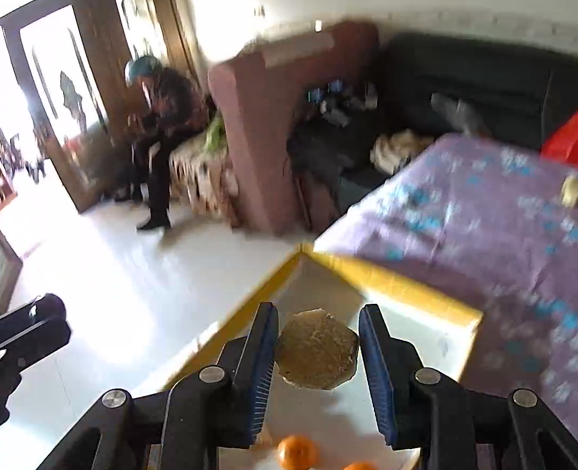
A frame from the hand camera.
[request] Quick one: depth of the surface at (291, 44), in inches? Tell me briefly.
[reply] Along the camera's viewing axis, the surface at (291, 44) is 47.4 inches out.
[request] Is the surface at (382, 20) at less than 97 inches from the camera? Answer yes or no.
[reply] yes
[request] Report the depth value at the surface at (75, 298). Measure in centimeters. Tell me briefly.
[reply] Relative to the camera, the surface at (75, 298) sits at a depth of 170.8 centimeters.
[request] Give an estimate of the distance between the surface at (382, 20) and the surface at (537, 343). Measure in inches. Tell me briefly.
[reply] The estimated distance from the surface at (537, 343) to the surface at (382, 20) is 70.8 inches.
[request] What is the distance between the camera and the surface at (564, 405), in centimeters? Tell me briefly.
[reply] In this image, the depth of the surface at (564, 405) is roughly 20.1 centimeters.
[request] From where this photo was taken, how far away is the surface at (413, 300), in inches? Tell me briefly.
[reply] From the lens, the surface at (413, 300) is about 12.8 inches away.
